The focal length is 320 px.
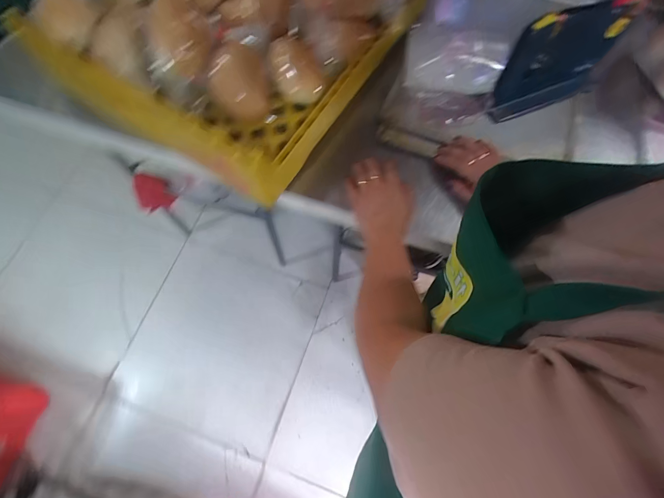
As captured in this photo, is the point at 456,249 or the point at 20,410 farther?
the point at 20,410

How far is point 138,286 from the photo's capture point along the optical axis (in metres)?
1.253

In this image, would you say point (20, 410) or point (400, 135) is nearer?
point (400, 135)

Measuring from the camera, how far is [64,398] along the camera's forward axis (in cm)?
107.5

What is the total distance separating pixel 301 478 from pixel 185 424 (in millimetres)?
397

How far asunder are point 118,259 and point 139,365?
428 millimetres

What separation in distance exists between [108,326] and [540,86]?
4.832 ft

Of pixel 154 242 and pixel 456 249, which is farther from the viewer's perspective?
pixel 154 242

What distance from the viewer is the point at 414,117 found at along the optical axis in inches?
22.29

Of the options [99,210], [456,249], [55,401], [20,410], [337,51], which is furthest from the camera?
[99,210]

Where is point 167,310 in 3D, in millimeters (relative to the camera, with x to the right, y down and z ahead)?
(-575, 215, 1122)

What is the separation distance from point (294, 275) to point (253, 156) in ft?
2.670

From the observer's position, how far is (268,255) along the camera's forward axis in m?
1.206

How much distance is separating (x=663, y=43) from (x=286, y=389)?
1209 millimetres

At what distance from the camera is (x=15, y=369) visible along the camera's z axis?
3.394 ft

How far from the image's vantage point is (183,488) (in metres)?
0.940

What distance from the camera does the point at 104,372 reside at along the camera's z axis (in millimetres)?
1159

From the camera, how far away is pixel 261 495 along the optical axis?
3.135 feet

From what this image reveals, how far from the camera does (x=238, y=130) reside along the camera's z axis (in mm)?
552

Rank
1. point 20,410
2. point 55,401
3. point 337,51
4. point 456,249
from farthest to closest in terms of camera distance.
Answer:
point 55,401 → point 20,410 → point 337,51 → point 456,249

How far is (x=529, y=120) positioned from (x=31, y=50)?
0.784 m

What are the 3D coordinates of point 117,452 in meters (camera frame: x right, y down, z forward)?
(-0.636, 0.604, 0.949)

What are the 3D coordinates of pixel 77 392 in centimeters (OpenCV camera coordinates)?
(-87.3, 49.4, 110.0)
